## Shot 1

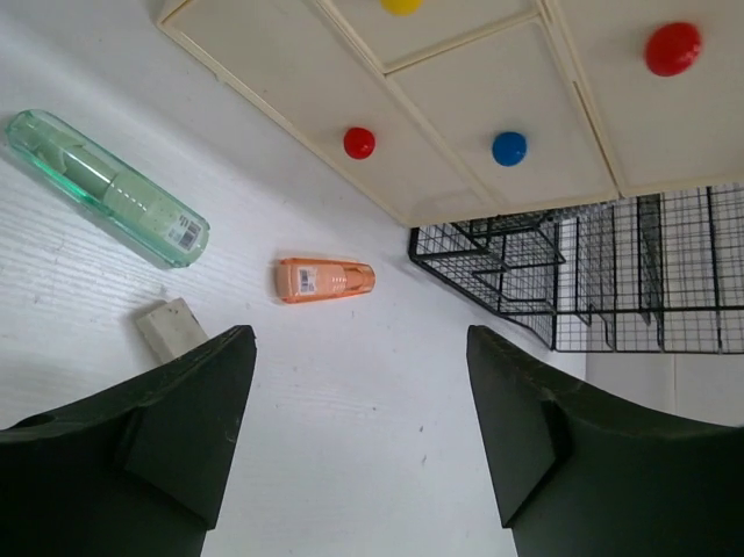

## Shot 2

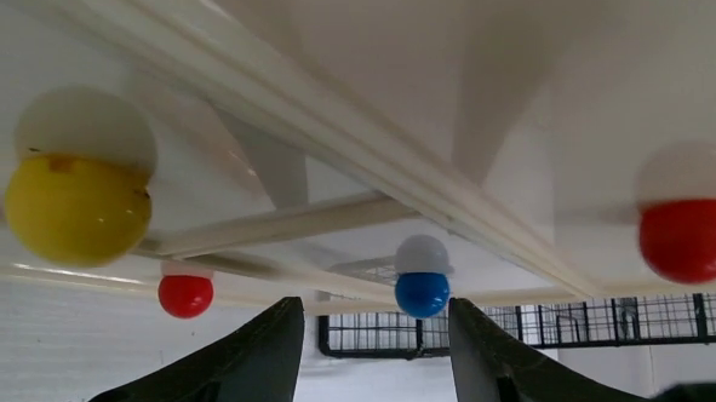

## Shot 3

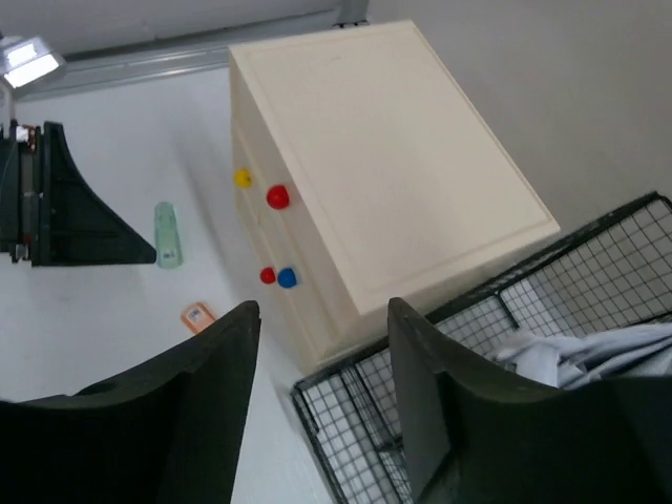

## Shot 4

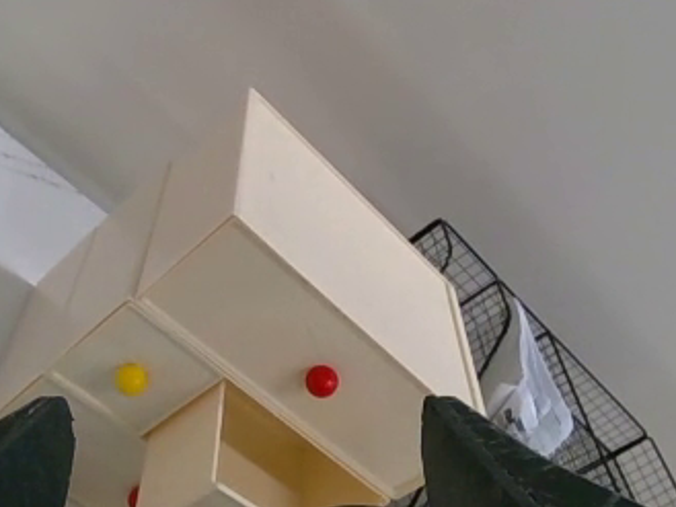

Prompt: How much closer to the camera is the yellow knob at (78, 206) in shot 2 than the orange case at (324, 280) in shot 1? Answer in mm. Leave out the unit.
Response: 214

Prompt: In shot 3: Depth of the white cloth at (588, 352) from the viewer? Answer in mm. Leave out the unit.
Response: 251

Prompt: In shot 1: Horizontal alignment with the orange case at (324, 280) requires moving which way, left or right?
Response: left

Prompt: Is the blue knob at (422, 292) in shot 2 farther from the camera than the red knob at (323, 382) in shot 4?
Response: No.

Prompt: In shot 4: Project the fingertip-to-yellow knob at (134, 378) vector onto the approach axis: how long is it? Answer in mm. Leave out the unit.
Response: 190

